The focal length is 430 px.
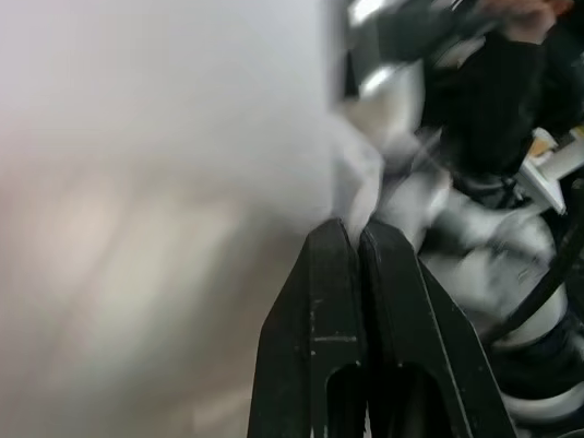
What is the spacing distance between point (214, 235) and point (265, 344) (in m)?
0.038

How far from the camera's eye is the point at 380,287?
0.069 m

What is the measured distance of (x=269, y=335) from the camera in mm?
67

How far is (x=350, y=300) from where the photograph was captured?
6.8cm

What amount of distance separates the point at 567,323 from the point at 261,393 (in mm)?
258

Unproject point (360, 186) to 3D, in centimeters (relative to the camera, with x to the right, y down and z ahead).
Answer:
(1.4, -0.7, 9.0)

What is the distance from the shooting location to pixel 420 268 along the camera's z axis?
7.7 centimetres

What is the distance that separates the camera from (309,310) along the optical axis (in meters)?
0.067

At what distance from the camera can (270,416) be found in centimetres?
5.7

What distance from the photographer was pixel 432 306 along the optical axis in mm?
68

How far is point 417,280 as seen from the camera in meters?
0.071

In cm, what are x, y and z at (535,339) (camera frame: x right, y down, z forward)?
(13.9, 6.9, 24.1)

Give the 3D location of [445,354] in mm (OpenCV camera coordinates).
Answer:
(22, 19, 60)

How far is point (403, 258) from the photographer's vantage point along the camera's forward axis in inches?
2.99
